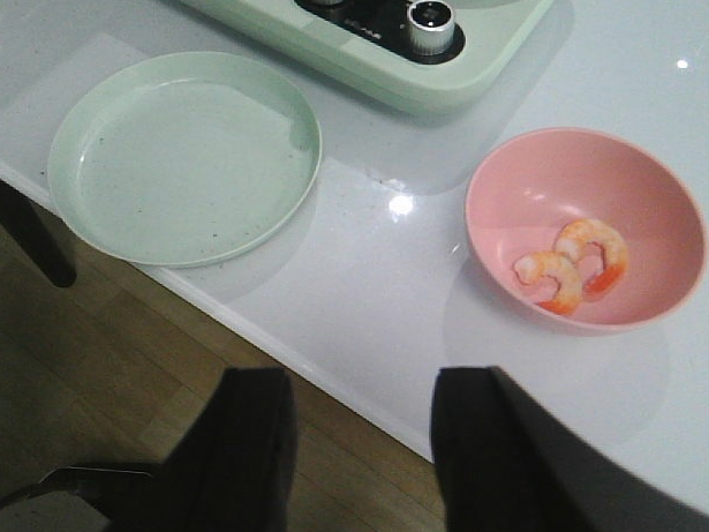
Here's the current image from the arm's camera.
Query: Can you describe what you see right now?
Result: I see a white table with a pale green plate, a pink bowl holding two shrimp, and part of a light green appliance with knobs, with my dark gripper fingers in front and a wooden floor below.
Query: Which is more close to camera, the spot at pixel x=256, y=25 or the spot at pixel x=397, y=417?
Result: the spot at pixel x=397, y=417
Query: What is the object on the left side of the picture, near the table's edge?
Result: A round plate
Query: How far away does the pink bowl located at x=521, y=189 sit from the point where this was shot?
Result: 37.0 cm
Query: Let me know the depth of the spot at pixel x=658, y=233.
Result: 34.9 cm
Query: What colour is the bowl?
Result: Pink
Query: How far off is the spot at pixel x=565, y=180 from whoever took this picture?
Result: 37.2 cm
